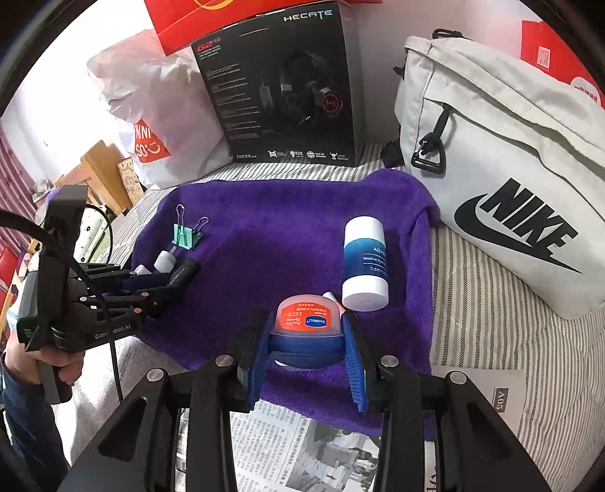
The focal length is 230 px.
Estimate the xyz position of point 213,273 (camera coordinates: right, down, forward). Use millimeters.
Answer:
(-100, 17, 233)

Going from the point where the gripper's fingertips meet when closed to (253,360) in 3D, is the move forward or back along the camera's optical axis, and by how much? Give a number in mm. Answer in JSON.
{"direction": "back", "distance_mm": 51}

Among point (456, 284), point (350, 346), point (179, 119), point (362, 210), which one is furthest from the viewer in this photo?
point (179, 119)

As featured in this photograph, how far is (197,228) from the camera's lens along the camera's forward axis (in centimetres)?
28.1

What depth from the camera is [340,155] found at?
11.87 inches

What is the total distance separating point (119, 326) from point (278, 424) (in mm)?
142

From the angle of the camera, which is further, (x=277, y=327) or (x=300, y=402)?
(x=300, y=402)

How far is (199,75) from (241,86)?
109mm

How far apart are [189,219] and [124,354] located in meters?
0.200

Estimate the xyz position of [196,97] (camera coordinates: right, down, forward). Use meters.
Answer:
(-0.169, -0.244, 0.263)

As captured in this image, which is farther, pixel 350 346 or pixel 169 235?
pixel 169 235

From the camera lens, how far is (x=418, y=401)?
55 millimetres

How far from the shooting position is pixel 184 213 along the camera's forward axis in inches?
11.62

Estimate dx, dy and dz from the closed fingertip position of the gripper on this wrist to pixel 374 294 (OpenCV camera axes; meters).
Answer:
(0.046, -0.011, 0.028)

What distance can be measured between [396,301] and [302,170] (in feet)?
0.759

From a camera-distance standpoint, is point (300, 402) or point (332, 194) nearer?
point (300, 402)

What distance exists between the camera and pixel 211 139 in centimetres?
32.7

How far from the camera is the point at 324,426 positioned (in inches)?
5.47

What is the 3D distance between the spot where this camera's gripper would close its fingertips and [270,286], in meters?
0.091

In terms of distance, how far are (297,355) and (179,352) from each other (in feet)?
0.491

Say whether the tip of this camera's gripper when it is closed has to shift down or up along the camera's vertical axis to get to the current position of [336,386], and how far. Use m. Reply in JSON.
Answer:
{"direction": "down", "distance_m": 0.058}

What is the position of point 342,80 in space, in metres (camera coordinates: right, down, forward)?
(0.040, -0.203, 0.208)

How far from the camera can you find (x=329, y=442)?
0.131m

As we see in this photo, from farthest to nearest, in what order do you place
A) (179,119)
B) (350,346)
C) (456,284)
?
(179,119) → (456,284) → (350,346)

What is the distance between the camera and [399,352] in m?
0.153

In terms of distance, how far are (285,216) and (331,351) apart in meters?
0.185

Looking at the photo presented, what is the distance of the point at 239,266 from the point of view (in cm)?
23.2
